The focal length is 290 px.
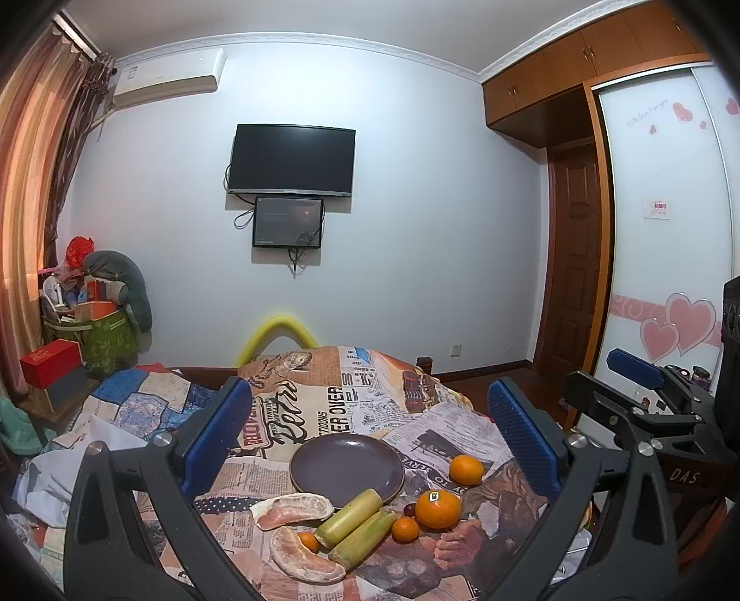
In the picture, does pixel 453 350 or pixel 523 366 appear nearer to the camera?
pixel 453 350

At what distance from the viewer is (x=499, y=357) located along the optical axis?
2.254 metres

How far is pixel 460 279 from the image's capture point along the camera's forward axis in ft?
6.506

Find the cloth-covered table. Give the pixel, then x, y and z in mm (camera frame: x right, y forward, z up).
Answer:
[324,402], at (-121, 698, -272)

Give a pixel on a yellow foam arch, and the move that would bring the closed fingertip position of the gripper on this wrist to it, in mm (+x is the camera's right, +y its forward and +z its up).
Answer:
(279, 321), offset (-544, 1499, -105)

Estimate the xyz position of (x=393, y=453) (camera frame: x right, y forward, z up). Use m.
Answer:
(0.041, 0.470, -0.288)

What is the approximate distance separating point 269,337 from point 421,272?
106.2cm

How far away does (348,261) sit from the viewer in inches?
68.04

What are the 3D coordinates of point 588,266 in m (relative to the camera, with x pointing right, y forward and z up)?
(1.647, 1.694, 0.236)

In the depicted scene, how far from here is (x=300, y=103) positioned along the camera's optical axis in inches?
57.61

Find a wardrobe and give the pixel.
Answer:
(666, 231)

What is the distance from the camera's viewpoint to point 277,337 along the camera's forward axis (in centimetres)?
165.7

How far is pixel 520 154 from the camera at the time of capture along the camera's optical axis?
1978 millimetres

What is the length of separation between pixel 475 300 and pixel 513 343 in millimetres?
643

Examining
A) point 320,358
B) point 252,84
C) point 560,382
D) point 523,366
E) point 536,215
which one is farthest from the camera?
point 523,366

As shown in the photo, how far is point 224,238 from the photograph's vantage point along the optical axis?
4.892 ft

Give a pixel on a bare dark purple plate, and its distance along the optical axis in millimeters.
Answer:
(347,463), 449 millimeters

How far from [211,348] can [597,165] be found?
301.8 centimetres

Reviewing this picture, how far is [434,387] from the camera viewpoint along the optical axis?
851mm

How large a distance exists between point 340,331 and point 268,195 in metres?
0.941

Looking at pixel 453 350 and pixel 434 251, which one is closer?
pixel 434 251
